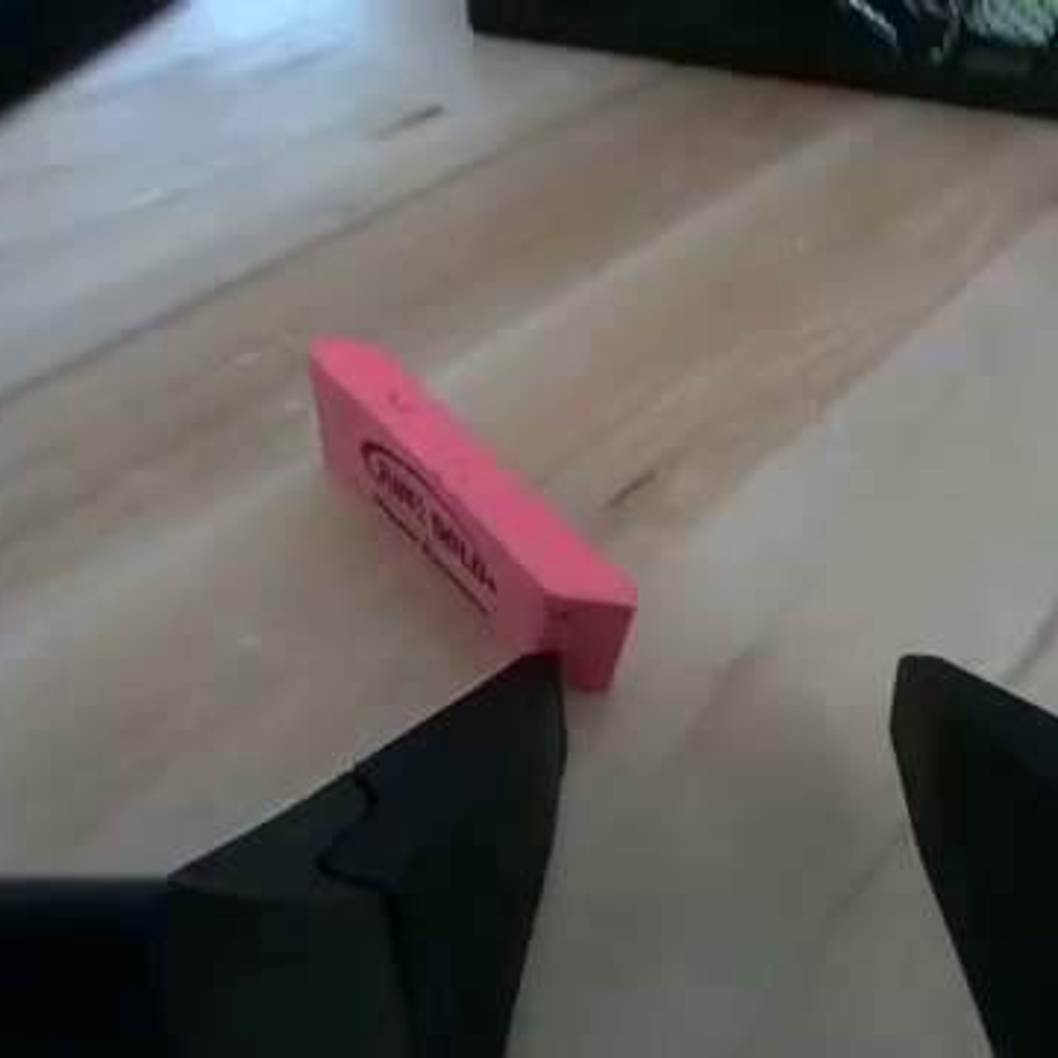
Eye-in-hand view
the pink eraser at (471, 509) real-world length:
44 millimetres
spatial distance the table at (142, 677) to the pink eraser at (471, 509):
34 millimetres
